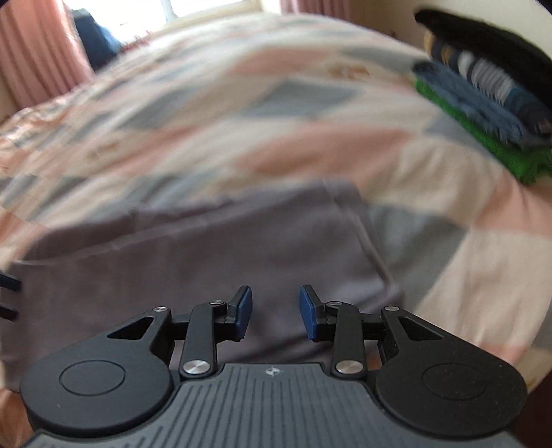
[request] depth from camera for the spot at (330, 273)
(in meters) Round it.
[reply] 0.15 metres
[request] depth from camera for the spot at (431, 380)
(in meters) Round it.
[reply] 0.05 metres
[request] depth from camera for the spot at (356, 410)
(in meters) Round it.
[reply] 0.04 metres
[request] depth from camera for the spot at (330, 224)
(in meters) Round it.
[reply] 0.19 metres
